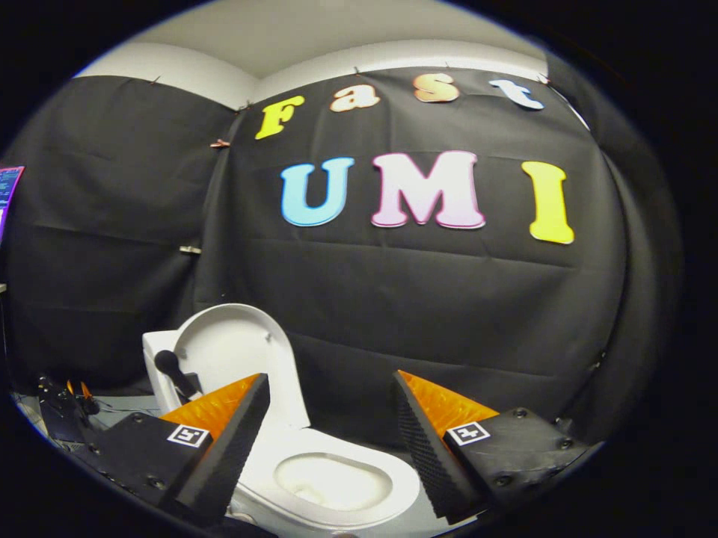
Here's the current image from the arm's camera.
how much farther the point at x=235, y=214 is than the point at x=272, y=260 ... 0.152 m.
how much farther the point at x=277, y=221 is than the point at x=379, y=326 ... 0.239 m.
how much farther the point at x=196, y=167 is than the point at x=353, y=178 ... 0.178 m.
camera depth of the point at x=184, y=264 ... 1.019 m.
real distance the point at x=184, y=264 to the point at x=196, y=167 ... 0.622 m.
